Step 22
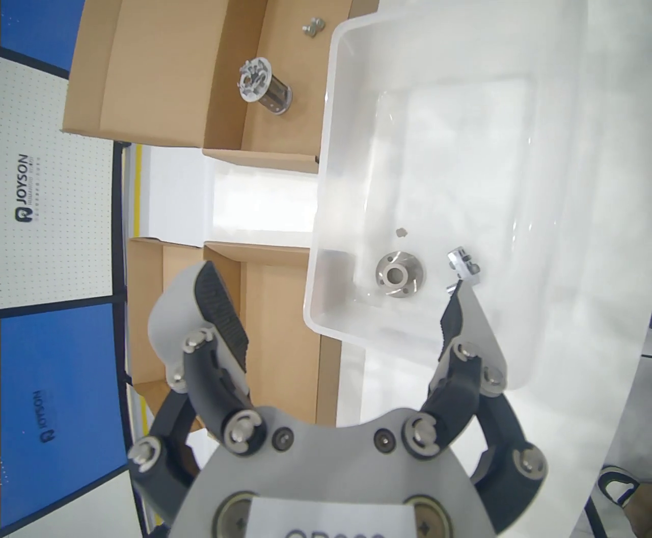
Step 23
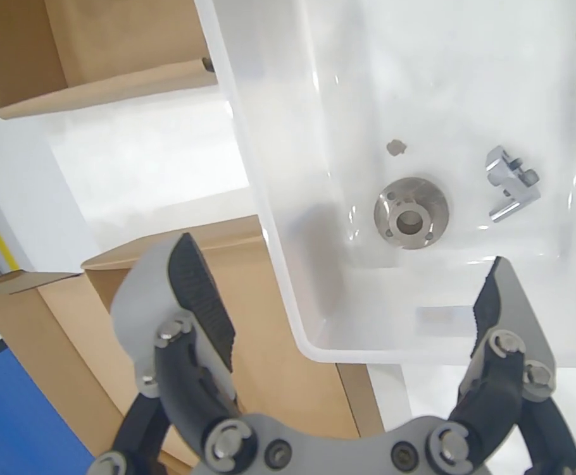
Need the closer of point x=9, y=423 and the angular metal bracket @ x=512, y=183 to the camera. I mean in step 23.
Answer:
angular metal bracket @ x=512, y=183
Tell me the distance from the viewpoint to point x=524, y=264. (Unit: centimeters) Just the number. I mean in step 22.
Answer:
23.3
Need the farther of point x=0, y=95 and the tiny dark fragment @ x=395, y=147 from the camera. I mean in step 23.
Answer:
point x=0, y=95
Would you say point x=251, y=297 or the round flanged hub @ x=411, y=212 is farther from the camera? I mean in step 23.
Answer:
point x=251, y=297
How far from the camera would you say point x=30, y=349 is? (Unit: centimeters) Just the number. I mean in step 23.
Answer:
41.3
